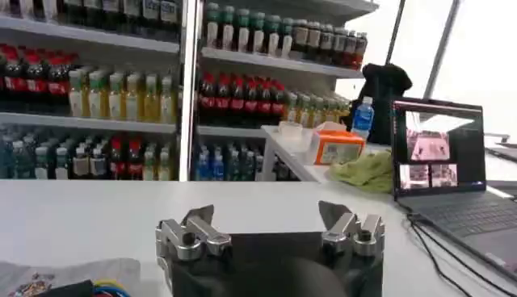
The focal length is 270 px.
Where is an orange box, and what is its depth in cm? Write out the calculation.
Pixel: (336, 145)
Opposite edges: (309, 146), (363, 146)
Size in pixels = 363 - 309 = 54 px
Physical size: about 16.2 cm
Distance = focal length * physical size / size in pixels = 270 * 16.2 / 54 = 81.0 cm
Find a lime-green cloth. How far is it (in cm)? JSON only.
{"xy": [367, 173], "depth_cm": 68.1}
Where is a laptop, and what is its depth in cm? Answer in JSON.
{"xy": [437, 127], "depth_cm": 67.8}
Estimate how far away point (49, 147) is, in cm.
118.1
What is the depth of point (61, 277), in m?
0.30
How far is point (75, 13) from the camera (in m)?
1.07
